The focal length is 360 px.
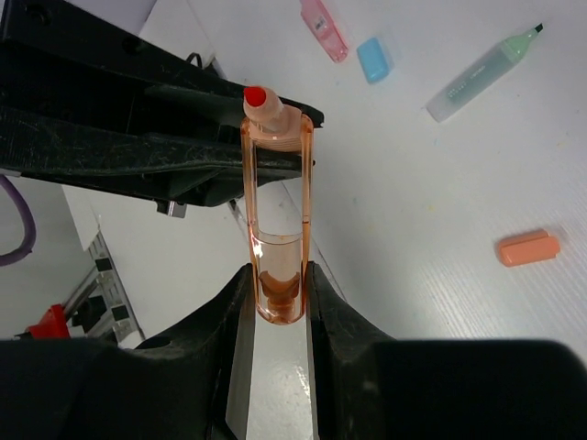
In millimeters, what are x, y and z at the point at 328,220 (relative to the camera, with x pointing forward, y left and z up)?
(435, -40, 3)

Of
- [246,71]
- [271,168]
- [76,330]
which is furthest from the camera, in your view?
[76,330]

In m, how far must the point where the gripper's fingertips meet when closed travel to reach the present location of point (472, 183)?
0.26

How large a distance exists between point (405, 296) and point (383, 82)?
0.740ft

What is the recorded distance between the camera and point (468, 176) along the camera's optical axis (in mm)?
335

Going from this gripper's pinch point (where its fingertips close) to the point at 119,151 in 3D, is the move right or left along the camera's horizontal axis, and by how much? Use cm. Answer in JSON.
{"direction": "left", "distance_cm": 6.6}

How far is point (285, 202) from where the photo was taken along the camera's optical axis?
0.47 meters

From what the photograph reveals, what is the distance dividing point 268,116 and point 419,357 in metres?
0.11

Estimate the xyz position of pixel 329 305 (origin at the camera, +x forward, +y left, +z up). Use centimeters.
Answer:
(9.8, -0.9, -2.2)

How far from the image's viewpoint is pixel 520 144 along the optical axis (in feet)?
1.01

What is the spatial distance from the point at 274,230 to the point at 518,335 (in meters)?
0.30

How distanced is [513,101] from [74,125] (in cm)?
32.6

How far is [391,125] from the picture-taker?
1.233 feet

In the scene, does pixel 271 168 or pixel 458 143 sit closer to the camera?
pixel 271 168

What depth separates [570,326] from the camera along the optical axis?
29.7 centimetres

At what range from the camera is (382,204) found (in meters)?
0.39

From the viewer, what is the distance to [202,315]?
9.1 cm

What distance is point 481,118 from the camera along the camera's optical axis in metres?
0.32

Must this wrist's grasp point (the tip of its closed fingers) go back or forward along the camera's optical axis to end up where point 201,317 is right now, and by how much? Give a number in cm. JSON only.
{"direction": "back", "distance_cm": 6.0}

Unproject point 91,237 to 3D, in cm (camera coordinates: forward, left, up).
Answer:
(80.8, 45.8, -3.4)

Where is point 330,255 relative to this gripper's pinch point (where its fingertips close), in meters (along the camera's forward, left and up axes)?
(0.289, -0.048, -0.020)

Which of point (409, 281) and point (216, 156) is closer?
point (216, 156)

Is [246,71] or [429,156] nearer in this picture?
[429,156]

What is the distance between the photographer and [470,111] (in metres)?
0.33

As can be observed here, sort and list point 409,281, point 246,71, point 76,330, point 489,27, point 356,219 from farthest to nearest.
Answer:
point 76,330 > point 246,71 > point 356,219 > point 409,281 > point 489,27

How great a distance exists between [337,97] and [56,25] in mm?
315

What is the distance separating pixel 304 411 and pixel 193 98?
151mm
